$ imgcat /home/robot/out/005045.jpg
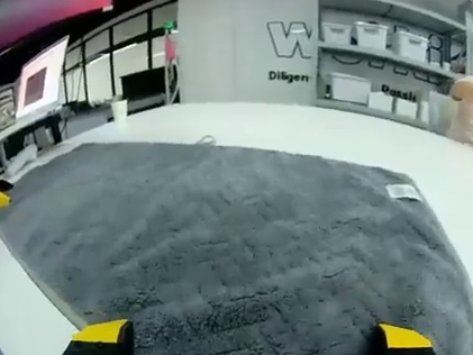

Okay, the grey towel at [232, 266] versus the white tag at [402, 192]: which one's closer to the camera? That's the grey towel.
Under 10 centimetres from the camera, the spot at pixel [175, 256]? No.
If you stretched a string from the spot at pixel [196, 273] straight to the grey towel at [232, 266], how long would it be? Roughly 2.6 centimetres in a straight line.
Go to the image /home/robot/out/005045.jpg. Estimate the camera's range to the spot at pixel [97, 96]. It's about 444.6 centimetres away.
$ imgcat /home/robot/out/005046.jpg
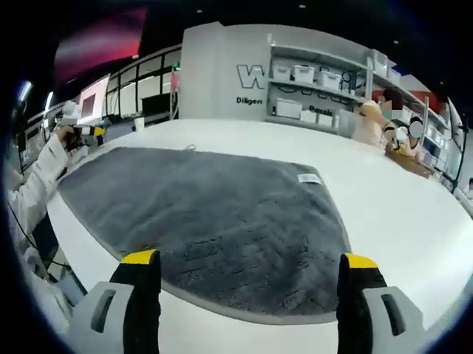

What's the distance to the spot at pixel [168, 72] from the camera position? 287.1 centimetres or so.
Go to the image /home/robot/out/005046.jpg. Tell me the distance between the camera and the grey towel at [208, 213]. About 20.2 centimetres.
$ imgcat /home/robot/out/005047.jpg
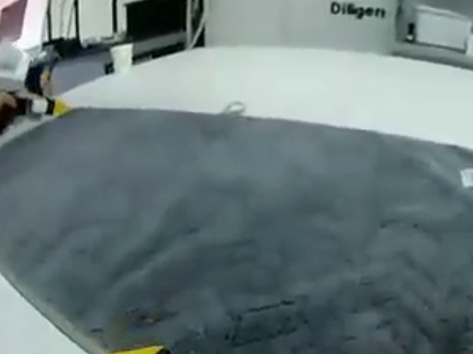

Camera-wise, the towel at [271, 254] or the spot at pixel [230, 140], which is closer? Should be the towel at [271, 254].
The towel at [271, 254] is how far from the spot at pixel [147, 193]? approx 13.9 centimetres
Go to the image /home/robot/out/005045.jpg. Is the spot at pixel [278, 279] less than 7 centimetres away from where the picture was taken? No.
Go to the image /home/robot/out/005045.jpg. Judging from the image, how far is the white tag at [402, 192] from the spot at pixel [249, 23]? Estimated: 291.6 centimetres.
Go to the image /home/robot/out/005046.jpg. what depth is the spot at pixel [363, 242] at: Depth: 15.7 centimetres.
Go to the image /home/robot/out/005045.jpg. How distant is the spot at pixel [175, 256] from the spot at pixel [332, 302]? About 11.2 centimetres apart.
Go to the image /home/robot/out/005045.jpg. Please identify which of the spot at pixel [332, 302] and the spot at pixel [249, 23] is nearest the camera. The spot at pixel [332, 302] is in front.
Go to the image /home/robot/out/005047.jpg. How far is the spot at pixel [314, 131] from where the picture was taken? 37.9 centimetres.
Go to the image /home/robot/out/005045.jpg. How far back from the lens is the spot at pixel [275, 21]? Looks like 236.1 centimetres.
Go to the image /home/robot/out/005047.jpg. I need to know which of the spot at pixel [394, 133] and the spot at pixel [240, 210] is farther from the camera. The spot at pixel [394, 133] is further.
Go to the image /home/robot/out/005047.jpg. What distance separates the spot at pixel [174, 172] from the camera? It's 32.1 centimetres away.
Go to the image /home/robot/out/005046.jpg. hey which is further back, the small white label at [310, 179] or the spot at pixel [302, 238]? The more distant is the small white label at [310, 179].
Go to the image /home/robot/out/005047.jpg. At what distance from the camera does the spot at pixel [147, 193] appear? Somewhere near 29.2 centimetres.
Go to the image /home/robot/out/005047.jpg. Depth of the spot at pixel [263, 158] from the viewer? 32.7 centimetres or so.
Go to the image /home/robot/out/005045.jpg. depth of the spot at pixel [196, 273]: About 14.6 centimetres from the camera.
